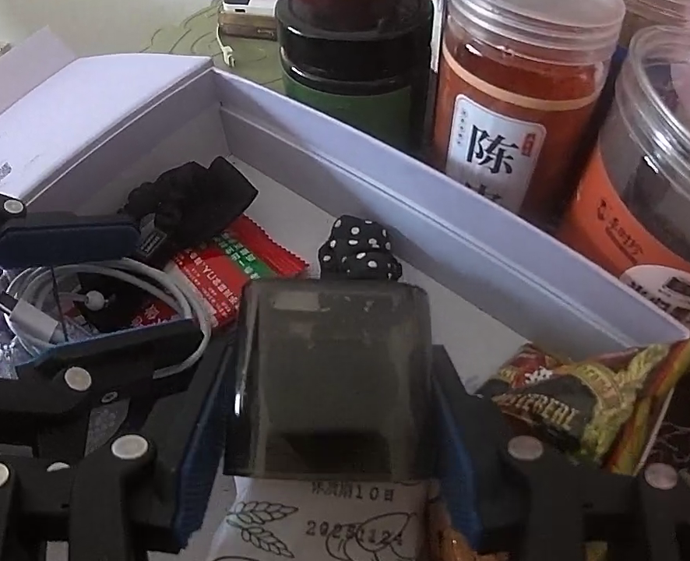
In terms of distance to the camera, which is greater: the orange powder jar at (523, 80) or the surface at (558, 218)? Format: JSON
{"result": "surface at (558, 218)"}
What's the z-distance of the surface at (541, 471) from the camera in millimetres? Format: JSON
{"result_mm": 75}
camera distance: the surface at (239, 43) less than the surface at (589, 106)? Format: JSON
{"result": false}
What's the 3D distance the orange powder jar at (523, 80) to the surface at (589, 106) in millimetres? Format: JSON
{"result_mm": 27}
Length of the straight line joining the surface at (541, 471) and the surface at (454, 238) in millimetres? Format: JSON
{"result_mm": 111}
